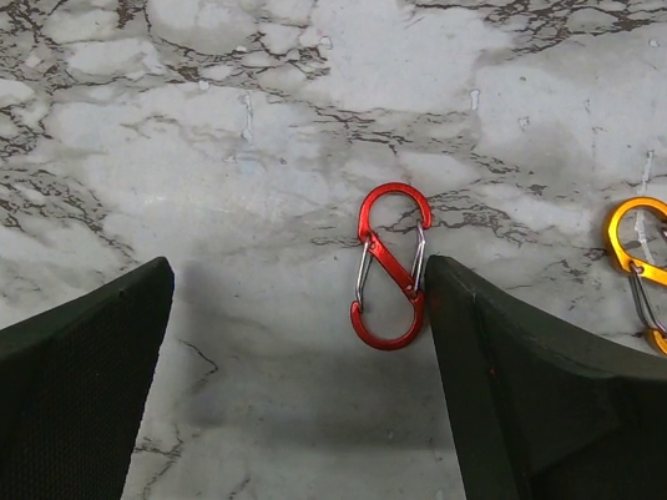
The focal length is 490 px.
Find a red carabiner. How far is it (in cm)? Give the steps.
Position in the image: (408, 281)
Opposite edges: (384, 350), (397, 183)
Apparent size = sqrt((397 - 384)**2 + (350 - 183)**2) = 168 px
Actual size ~ 5.2 cm
Distance from the camera = focal length * actual size / apparent size = 490 * 5.2 / 168 = 15.2 cm
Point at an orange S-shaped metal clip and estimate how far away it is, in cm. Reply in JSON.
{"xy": [640, 269], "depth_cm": 14.3}
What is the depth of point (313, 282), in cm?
15.6
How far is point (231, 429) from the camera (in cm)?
15.4
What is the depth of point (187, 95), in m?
0.17
